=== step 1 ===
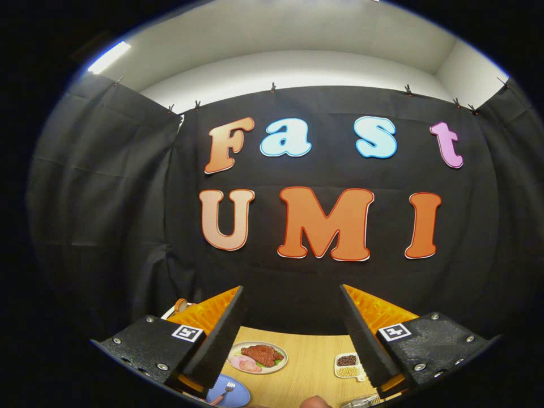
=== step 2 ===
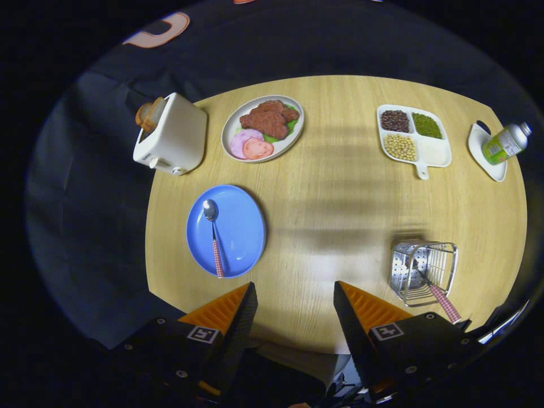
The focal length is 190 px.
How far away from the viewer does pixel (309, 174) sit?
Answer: 340 millimetres
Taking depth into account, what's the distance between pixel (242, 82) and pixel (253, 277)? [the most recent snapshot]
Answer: 756 millimetres
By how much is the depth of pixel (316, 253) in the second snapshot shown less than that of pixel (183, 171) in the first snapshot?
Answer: 668 millimetres
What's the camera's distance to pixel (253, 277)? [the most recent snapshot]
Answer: 344 millimetres
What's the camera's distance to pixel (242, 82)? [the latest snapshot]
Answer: 575 millimetres
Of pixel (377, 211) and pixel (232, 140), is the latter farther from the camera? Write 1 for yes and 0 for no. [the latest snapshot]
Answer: 1
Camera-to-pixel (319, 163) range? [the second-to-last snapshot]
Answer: 705 millimetres
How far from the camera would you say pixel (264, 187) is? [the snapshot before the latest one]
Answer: 772 millimetres
